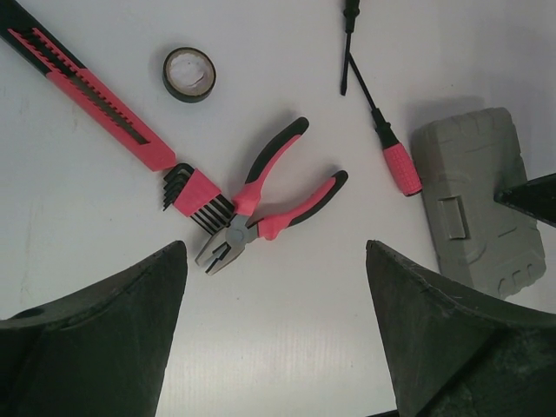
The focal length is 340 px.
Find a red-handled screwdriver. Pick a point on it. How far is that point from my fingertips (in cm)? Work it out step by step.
Where the fingertips would meet: pixel (275, 251), depth ≈ 14.9 cm
Red-handled screwdriver: pixel (398, 161), depth ≈ 34.5 cm
Ahead = object depth - fingertip depth = 34.5 - 14.9 = 19.6 cm
Right of the fingertips ≈ 12.3 cm
Down from the fingertips ≈ -6.8 cm
Straight-line distance = sqrt(ahead^2 + right^2 + down^2) = sqrt(19.6^2 + 12.3^2 + (-6.8)^2) = 24.1 cm
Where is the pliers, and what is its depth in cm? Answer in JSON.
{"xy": [227, 245], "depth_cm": 27.1}
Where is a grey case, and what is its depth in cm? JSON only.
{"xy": [467, 154], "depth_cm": 34.3}
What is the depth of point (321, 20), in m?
0.335
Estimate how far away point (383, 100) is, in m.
0.359
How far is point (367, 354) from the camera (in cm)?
33.4
